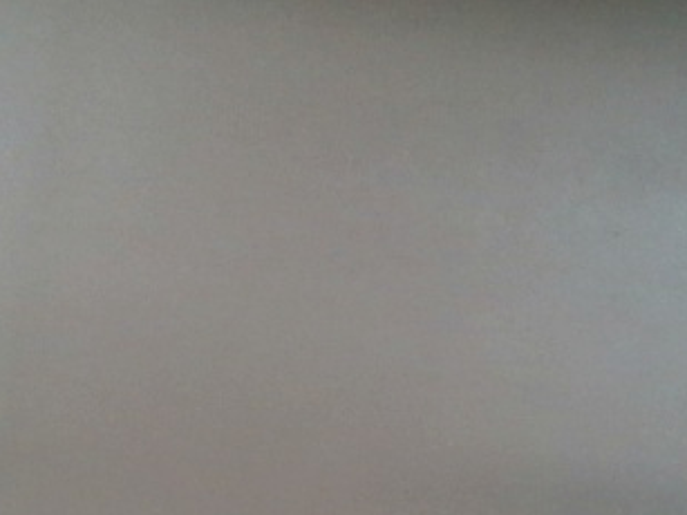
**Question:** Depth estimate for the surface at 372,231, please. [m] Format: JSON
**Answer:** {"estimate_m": 0.575}

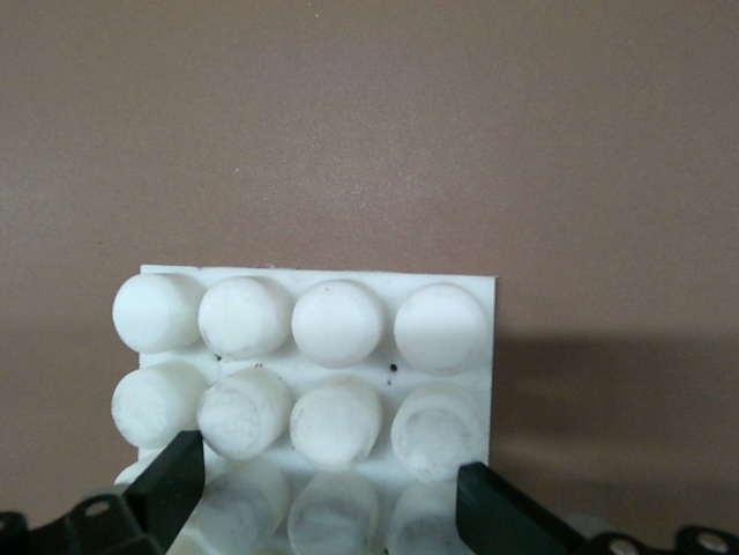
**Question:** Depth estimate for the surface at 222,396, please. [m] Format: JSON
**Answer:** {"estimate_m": 0.141}

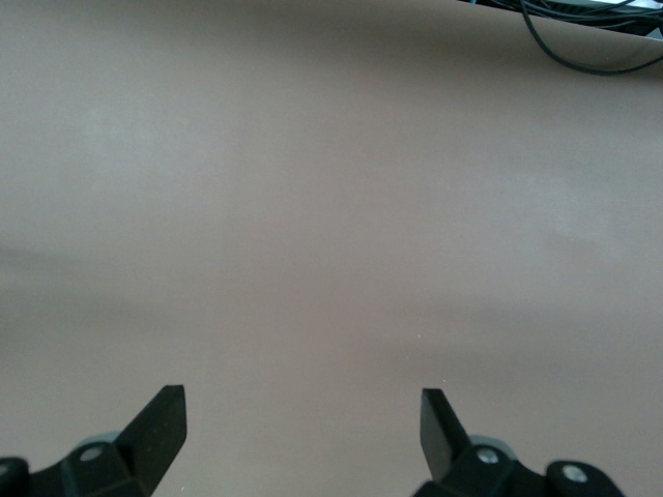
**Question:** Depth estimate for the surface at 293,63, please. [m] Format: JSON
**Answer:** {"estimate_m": 0.543}

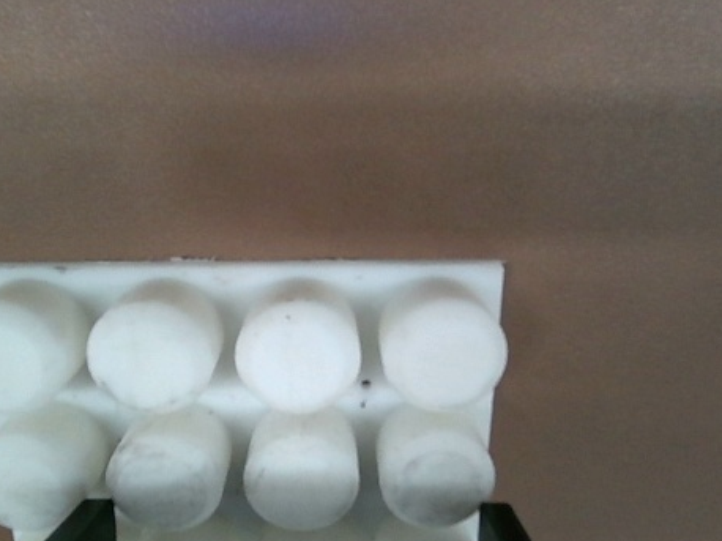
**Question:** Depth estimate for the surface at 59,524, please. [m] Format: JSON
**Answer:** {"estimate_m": 0.137}

